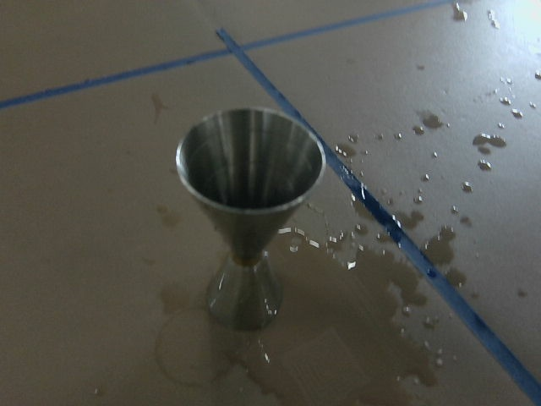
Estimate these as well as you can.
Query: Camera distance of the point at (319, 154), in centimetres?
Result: 16.3
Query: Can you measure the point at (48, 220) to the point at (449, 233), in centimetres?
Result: 27.1
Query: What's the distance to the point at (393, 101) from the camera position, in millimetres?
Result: 374
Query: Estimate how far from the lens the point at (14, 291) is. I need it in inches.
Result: 8.9
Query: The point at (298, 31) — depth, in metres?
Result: 0.456
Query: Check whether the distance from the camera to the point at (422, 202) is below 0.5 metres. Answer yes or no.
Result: yes
